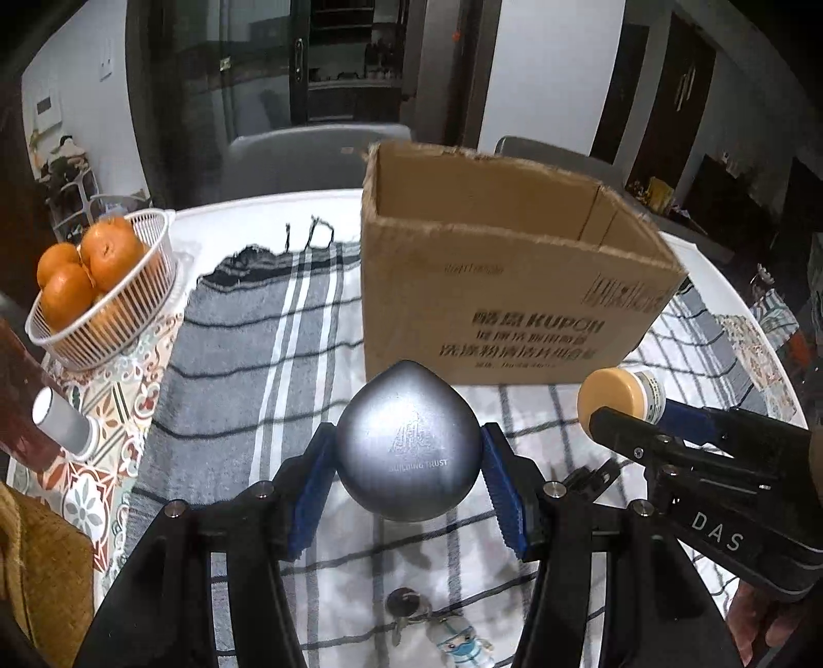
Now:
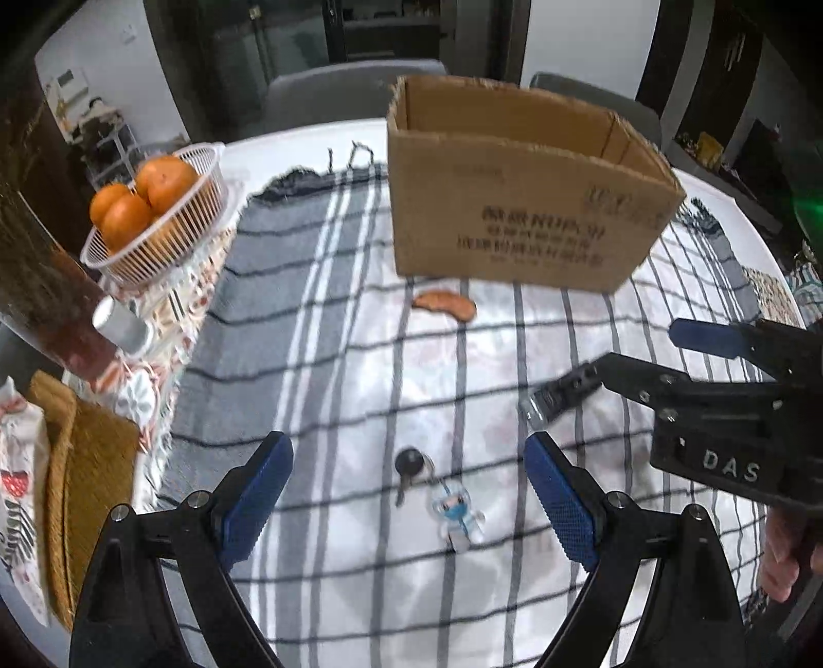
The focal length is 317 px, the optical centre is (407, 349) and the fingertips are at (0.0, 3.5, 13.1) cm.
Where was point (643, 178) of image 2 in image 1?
[651, 263]
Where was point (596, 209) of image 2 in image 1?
[599, 302]
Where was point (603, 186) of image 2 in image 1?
[610, 277]
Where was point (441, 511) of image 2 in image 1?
[446, 650]
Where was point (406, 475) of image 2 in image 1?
[401, 615]
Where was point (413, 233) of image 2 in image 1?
[388, 341]
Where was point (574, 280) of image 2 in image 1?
[563, 375]
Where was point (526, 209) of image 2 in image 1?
[524, 311]
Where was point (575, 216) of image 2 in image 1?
[575, 312]
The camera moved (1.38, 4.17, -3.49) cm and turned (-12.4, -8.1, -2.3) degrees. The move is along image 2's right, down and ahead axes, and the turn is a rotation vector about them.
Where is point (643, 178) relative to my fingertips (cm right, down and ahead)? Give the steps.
Match in image 1: (651, 263)
Lens distortion: too large to triangulate
Depth ≈ 14.9 cm
Right of the camera ≈ 16.3 cm
Down from the camera ≈ -11.9 cm
From the fingertips = (right, down, depth) - fingertips = (16.3, -11.9, 14.9) - (0.0, 3.5, 13.1) = (16.3, -15.4, 1.8) cm
If I closed now, would that point be between the fingertips? no
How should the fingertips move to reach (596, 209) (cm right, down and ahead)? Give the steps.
Match in image 1: (599, 302)
Lens distortion: too large to triangulate
Depth ≈ 18.7 cm
Right of the camera ≈ 14.0 cm
Down from the camera ≈ -10.3 cm
From the fingertips = (right, down, depth) - fingertips = (14.0, -10.3, 18.7) - (0.0, 3.5, 13.1) = (14.0, -13.8, 5.6) cm
If I closed now, would that point be between the fingertips? no
